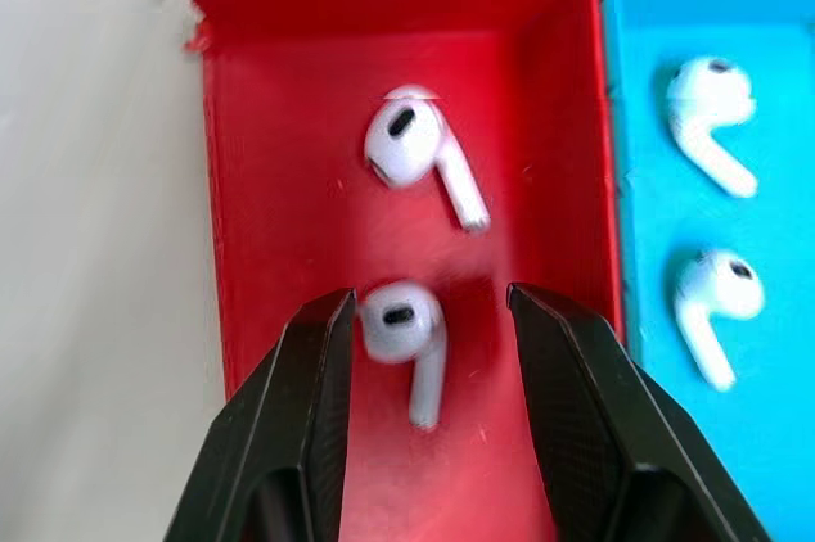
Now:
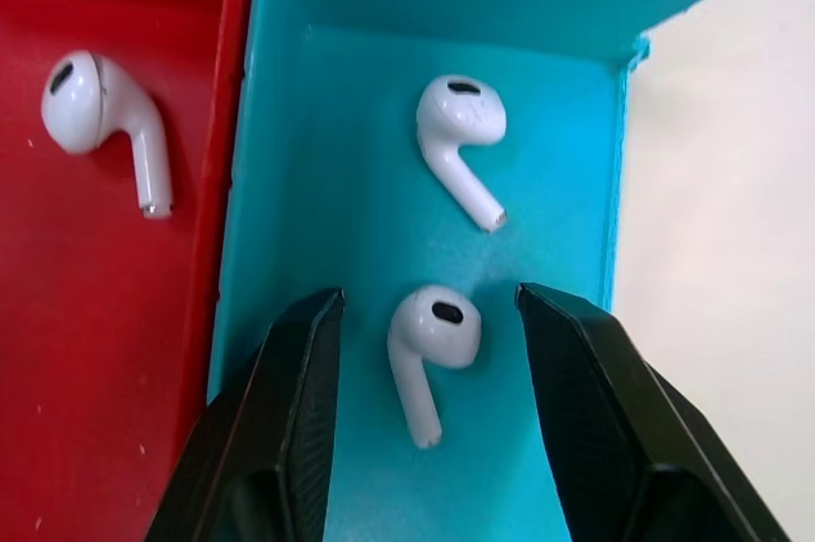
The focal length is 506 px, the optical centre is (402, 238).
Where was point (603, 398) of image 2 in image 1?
on the gripper
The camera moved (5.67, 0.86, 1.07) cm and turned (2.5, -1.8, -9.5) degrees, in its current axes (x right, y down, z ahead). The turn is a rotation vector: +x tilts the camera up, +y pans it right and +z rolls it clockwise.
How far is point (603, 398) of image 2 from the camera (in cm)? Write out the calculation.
In image 1: it moves with the camera, so can't triangulate
Depth ≈ 6.4 cm
